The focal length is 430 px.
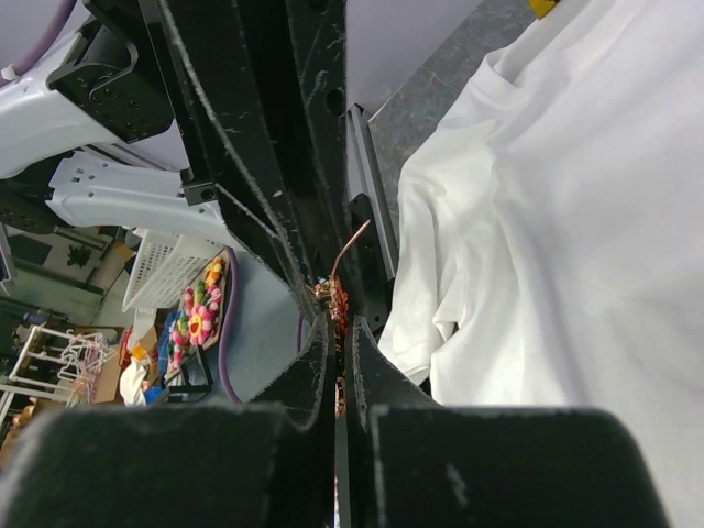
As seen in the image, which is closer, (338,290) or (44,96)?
(338,290)

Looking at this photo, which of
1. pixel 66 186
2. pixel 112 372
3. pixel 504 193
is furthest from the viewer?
pixel 112 372

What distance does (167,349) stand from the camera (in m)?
0.902

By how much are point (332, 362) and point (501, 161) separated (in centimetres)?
30.4

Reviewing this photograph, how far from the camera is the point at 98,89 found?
245 millimetres

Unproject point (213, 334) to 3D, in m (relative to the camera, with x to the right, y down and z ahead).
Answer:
(-0.220, 0.113, 0.695)

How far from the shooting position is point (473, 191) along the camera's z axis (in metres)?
0.399

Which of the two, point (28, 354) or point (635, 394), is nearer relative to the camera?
point (635, 394)

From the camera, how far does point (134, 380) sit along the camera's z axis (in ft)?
8.464

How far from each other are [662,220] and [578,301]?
0.234 feet

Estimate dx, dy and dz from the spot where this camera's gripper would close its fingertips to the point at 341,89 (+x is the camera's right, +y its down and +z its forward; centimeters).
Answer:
(-0.1, -8.4, 0.6)

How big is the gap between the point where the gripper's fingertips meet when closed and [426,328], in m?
0.228

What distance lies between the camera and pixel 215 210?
15.88 inches

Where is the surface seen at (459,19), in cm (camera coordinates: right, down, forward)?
(15.2, -34.2, 59.3)

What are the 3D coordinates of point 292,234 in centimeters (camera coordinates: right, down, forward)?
(-2.0, -1.1, 15.1)

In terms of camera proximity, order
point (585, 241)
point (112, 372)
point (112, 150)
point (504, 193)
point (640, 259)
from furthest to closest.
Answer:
point (112, 372)
point (112, 150)
point (504, 193)
point (585, 241)
point (640, 259)

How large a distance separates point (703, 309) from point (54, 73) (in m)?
0.403

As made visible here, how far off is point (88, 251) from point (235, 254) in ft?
15.183

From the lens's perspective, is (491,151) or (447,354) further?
(491,151)

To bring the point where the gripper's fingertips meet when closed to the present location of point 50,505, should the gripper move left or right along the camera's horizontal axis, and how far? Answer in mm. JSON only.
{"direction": "left", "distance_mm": 19}

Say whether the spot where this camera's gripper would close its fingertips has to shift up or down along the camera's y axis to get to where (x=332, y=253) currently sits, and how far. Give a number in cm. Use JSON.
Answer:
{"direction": "up", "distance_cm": 2.5}

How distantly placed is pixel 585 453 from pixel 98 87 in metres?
0.291

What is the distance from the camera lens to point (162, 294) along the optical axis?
91.3 centimetres

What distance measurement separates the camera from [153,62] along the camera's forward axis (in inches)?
9.19

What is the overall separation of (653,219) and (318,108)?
0.788 ft

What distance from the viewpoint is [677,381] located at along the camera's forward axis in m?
0.232

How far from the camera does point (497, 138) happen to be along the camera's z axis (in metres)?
0.365
